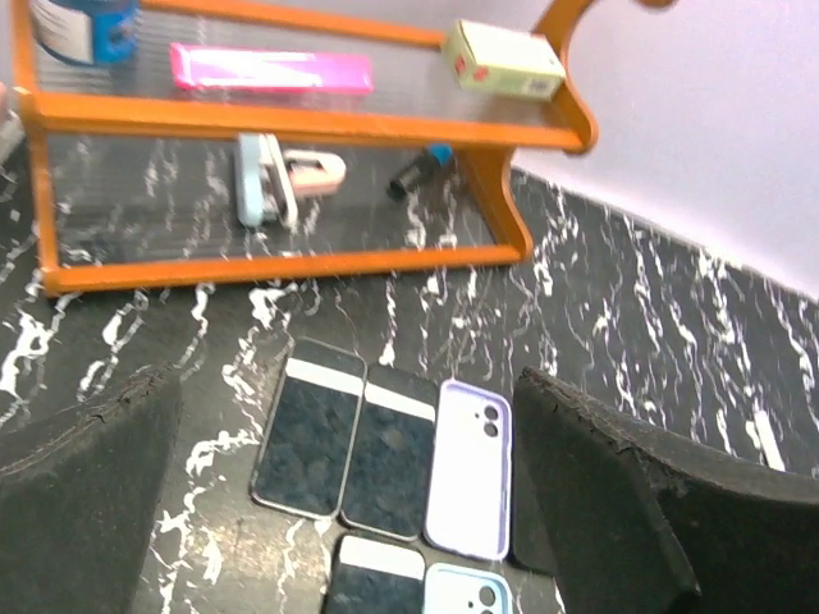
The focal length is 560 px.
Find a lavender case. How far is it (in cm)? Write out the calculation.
Location: (467, 511)
Edges: (464, 556), (482, 389)
Size in pixels = sqrt((482 - 464)^2 + (556 - 389)^2) = 168 px
Actual size: about 15.5 cm
Distance = focal length * actual size / size in pixels = 560 * 15.5 / 168 = 51.7 cm
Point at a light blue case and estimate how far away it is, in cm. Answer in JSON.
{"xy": [465, 589], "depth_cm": 43.8}
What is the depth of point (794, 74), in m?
0.619
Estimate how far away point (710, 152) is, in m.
0.716
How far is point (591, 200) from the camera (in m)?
0.780
